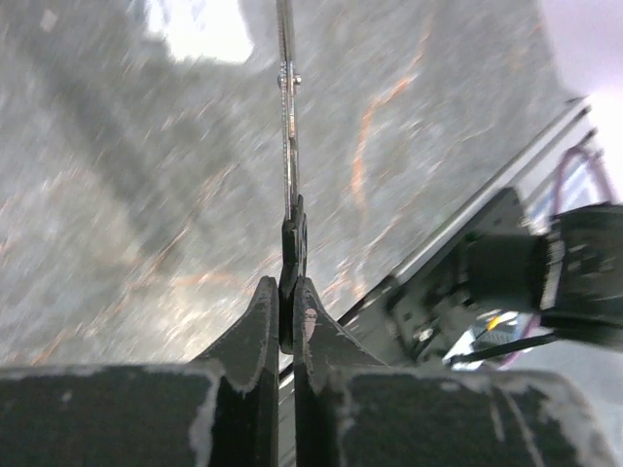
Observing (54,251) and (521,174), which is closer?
(54,251)

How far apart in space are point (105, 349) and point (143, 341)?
0.02 metres

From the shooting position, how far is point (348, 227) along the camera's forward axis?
295 millimetres

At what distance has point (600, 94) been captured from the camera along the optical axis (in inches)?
19.96

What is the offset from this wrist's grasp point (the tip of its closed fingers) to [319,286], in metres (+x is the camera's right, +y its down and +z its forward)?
(0.013, 0.016, 0.131)

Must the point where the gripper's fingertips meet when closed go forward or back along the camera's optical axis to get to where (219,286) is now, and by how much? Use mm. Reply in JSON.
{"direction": "forward", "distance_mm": 89}

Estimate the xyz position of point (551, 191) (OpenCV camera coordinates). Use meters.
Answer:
(0.259, -0.046, 0.463)

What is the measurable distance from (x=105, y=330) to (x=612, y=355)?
59.8 cm

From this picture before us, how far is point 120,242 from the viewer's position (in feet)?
0.68

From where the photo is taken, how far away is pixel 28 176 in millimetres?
184

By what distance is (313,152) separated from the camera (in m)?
0.28

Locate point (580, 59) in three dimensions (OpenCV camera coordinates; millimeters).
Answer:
(310, -201, 496)

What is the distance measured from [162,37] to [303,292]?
172 mm

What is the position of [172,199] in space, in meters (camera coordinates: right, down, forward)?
(-0.075, -0.018, 0.223)

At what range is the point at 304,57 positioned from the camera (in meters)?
0.28

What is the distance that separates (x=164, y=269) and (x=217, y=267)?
0.098ft

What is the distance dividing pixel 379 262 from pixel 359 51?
0.15 metres

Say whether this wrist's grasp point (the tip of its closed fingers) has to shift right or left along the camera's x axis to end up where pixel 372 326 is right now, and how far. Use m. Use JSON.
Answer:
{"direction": "right", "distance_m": 0.052}

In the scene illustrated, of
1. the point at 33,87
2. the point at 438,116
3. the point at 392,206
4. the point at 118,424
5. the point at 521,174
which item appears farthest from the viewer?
the point at 521,174

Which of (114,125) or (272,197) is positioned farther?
(272,197)

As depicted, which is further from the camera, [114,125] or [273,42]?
[273,42]

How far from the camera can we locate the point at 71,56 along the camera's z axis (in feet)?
0.64

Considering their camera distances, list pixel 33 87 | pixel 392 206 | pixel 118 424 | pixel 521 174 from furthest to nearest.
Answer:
pixel 521 174
pixel 392 206
pixel 33 87
pixel 118 424

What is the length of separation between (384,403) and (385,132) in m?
0.30

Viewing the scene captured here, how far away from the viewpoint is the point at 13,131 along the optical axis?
18.1 centimetres

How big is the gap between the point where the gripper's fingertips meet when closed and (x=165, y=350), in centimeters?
10.8

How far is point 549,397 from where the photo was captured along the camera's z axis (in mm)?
33
